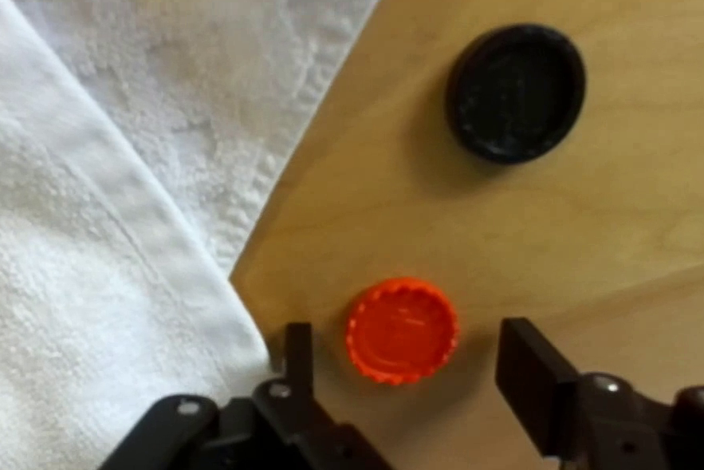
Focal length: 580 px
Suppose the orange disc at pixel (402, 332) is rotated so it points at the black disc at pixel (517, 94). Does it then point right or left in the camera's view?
right
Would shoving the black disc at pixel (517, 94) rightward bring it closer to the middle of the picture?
no
